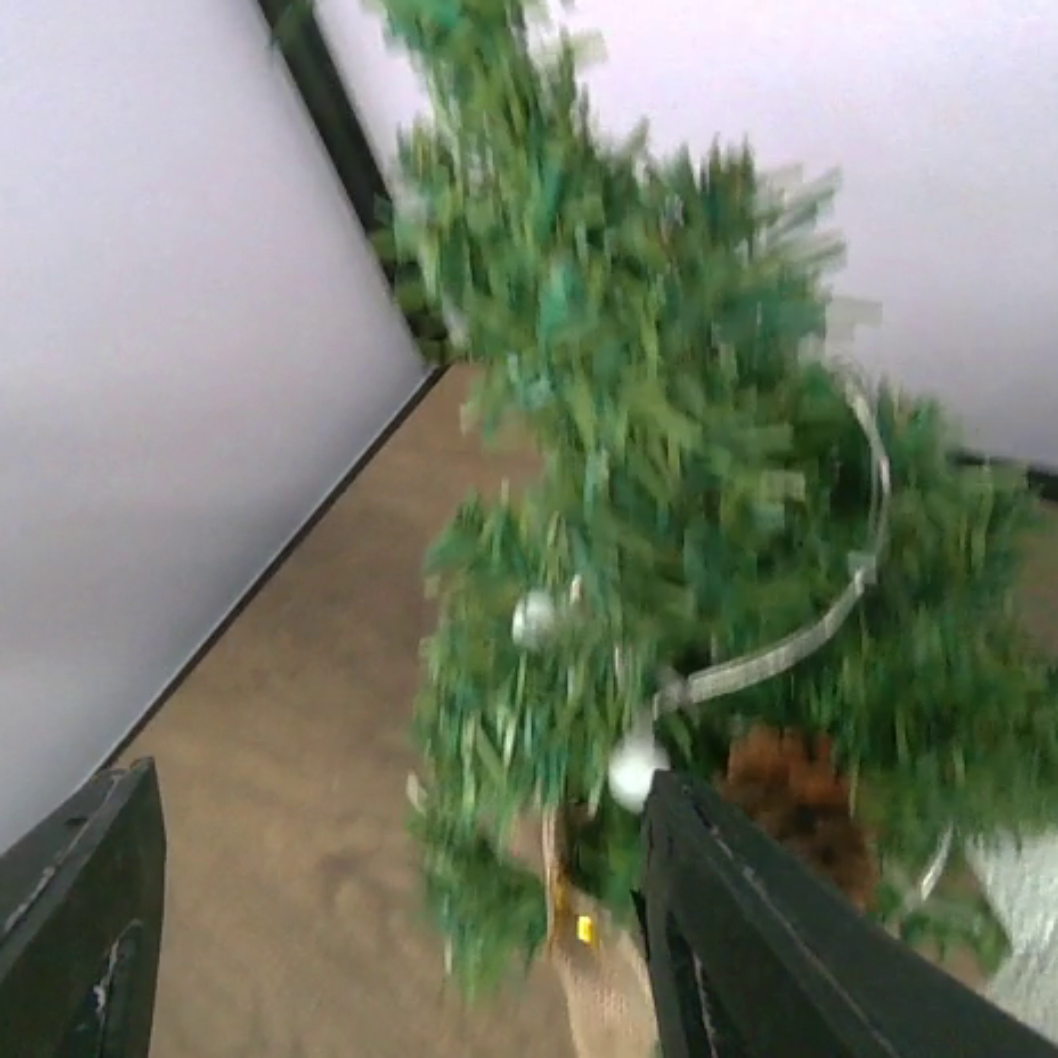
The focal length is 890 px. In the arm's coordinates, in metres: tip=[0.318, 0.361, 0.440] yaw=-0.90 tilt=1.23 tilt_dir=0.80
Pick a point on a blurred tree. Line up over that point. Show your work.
Blurred tree: pixel (657, 489)
Going straight down, the gripper lands: below the picture
Offset right in the picture ≈ 0.030 m
Offset up in the picture ≈ 0.072 m
Picture right, in the arm's axes = (cos(yaw), sin(yaw)) = (cos(-0.90), sin(-0.90)) = (0.622, -0.783)
Picture up, in the arm's axes = (-sin(yaw), cos(yaw)) = (0.783, 0.622)
Move = offset right × picture right + offset up × picture up = 0.030 × (0.622, -0.783) + 0.072 × (0.783, 0.622) = (0.075, 0.021) m
Goal = tip + move = (0.318, 0.361) + (0.075, 0.021) = (0.393, 0.382) m
Distance to move = √(0.075² + 0.021²) = 0.078 m
Already lined up (within 0.02 m)? 0.078 ≥ 0.02, so no
